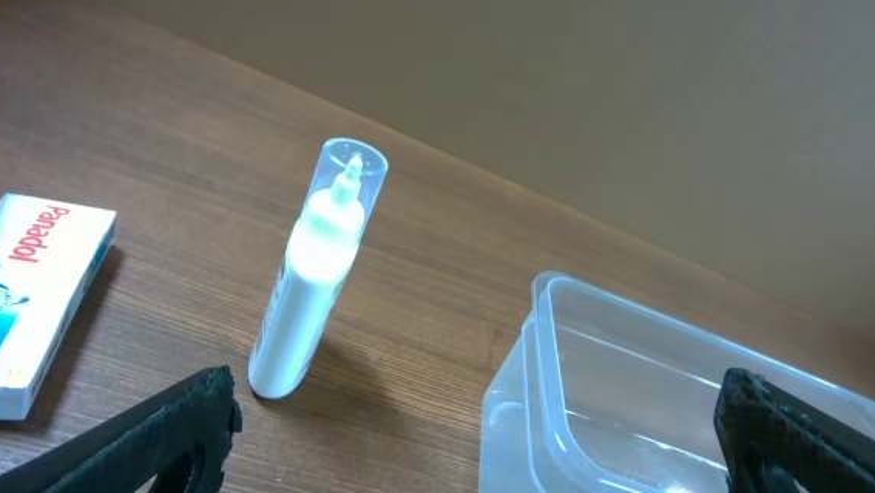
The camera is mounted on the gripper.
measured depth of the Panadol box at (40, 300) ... 221 millimetres
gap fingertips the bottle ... 139 millimetres
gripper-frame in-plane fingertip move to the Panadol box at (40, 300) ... 195 millimetres to the left, then 59 millimetres down
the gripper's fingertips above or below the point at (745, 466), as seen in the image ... above
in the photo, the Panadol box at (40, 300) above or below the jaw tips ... above
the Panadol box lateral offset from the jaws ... 195 millimetres to the left
